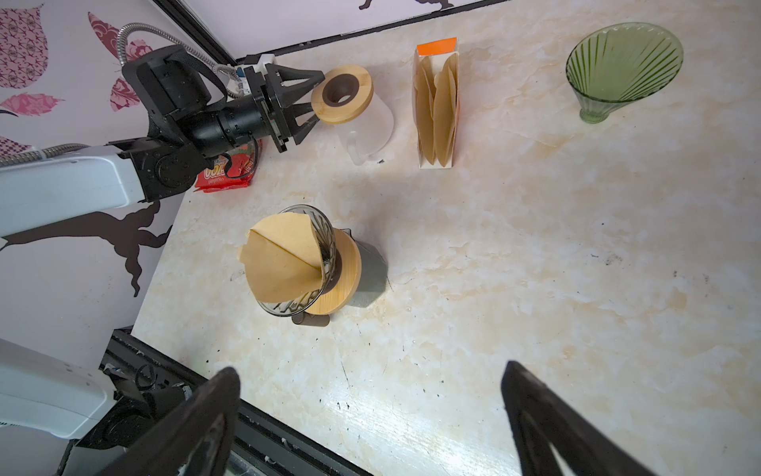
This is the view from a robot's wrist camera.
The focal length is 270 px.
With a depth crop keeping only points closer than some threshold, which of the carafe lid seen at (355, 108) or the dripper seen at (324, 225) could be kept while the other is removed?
the dripper
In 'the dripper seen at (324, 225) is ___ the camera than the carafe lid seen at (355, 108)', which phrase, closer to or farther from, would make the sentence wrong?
farther from
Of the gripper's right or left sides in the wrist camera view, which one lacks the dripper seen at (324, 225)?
right
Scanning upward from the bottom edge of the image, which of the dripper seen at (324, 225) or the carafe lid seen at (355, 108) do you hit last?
the carafe lid
